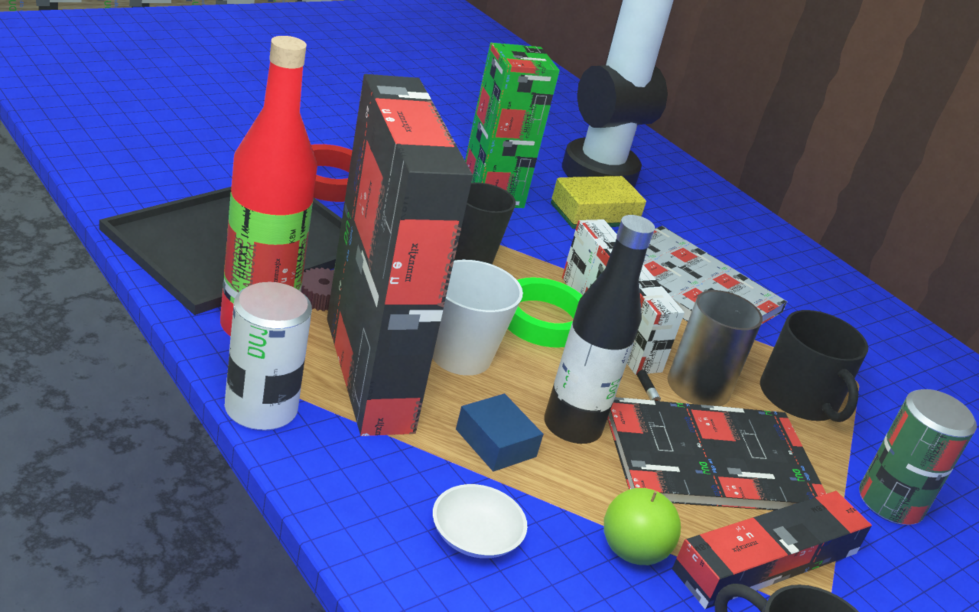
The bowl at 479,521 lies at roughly 37.1 inches from the camera.
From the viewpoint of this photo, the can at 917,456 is 39.9 inches away.
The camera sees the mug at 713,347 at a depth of 43.8 inches.
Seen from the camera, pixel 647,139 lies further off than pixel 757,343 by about 16.6 inches.
